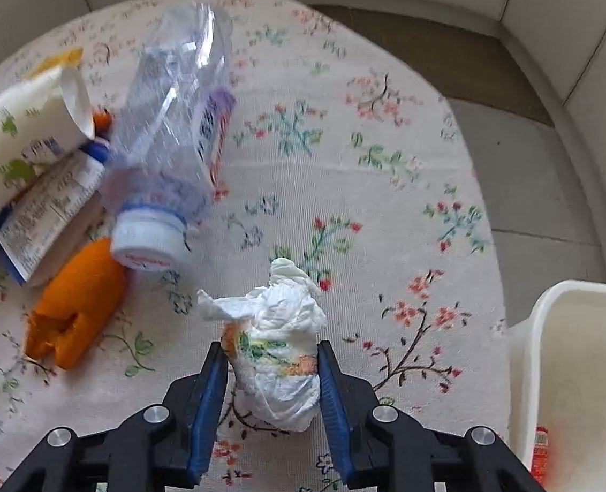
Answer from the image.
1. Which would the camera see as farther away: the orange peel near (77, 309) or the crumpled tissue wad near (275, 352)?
Looks like the orange peel.
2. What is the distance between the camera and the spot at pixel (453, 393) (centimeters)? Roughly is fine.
It's 13 centimeters away.
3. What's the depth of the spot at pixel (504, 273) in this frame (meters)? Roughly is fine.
Roughly 0.43 meters.
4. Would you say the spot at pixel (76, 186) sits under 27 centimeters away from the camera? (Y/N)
Y
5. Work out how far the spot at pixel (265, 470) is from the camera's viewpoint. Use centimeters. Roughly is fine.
It's 11 centimeters away.
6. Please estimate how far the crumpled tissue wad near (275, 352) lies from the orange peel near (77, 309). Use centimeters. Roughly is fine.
Approximately 10 centimeters.
